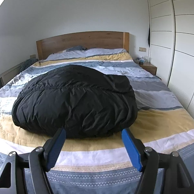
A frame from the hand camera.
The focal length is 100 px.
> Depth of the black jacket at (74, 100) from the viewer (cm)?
30.3
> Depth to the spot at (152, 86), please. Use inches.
26.4
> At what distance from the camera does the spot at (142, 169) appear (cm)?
5.4
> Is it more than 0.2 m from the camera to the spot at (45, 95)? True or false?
true
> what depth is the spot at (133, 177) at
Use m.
0.203
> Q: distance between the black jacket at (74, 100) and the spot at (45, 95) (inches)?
4.5
